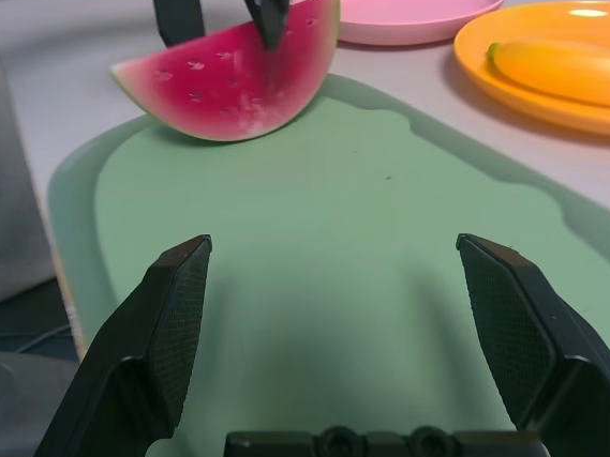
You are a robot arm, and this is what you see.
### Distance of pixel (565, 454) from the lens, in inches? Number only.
3.2

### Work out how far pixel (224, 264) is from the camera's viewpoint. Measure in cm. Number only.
18.2

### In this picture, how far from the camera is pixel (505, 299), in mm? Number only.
99

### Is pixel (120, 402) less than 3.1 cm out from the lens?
No

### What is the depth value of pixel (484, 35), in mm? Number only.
298

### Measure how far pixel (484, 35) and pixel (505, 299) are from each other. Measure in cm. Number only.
26.5

